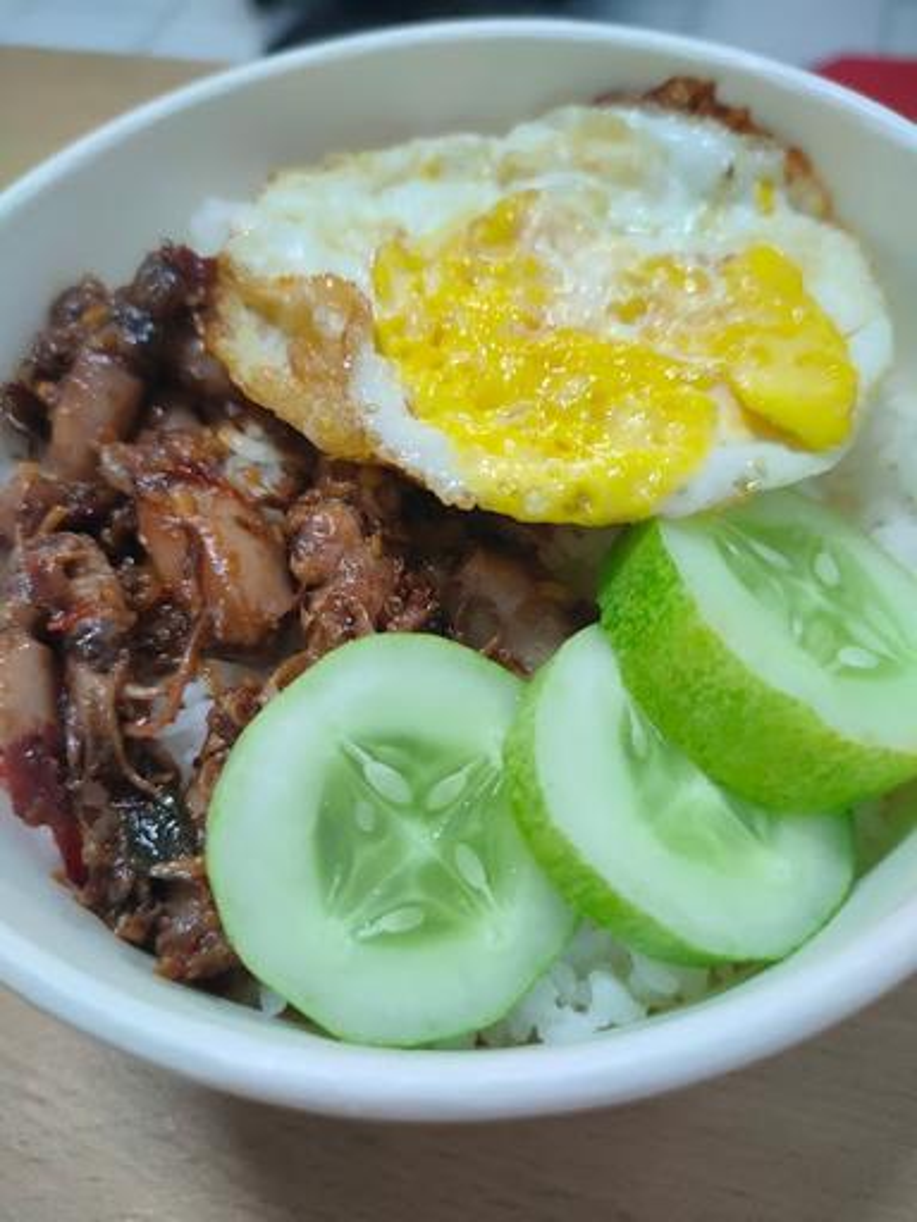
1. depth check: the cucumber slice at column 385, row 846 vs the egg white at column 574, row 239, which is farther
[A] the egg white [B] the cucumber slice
A
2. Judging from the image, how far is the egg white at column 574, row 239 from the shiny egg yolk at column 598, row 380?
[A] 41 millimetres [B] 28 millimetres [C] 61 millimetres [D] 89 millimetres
B
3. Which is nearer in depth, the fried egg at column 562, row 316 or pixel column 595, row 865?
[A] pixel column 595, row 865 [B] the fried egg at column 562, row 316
A
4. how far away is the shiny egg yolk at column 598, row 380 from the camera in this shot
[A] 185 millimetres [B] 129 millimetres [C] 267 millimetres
C
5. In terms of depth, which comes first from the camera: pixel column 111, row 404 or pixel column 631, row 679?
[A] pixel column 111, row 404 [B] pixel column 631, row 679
B
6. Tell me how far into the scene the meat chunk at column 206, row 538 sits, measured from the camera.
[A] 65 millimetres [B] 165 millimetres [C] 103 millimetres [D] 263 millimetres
D
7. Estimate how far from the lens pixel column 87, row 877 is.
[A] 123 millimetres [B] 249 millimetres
B
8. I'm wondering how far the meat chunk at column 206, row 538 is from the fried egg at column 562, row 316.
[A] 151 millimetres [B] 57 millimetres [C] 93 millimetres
B
